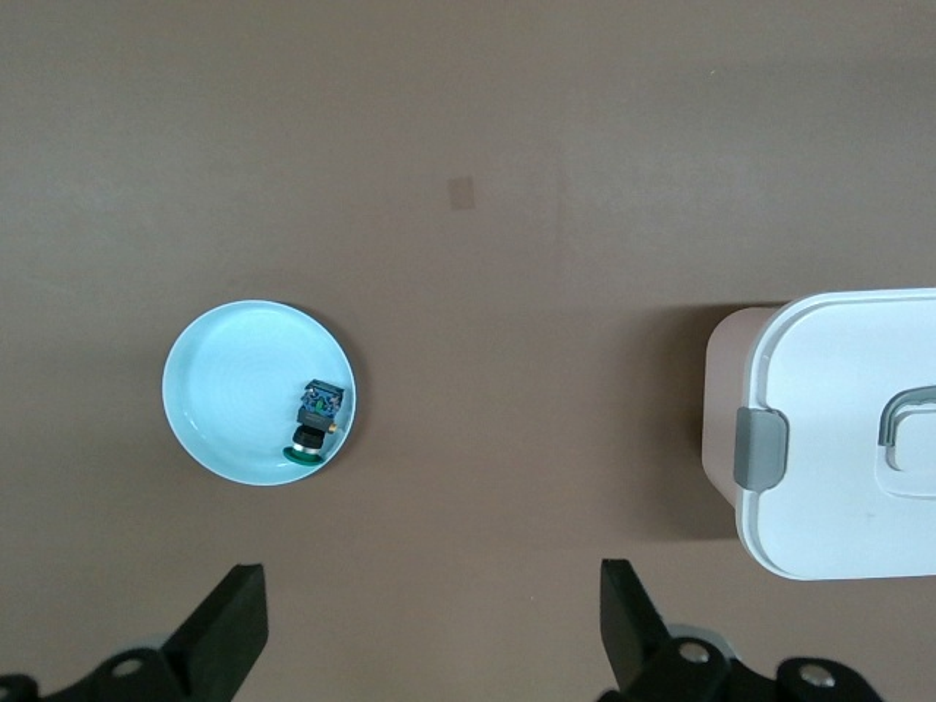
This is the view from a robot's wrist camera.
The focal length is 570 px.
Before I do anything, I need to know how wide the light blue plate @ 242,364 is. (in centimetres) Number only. 18.4
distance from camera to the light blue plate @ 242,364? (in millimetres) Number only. 554
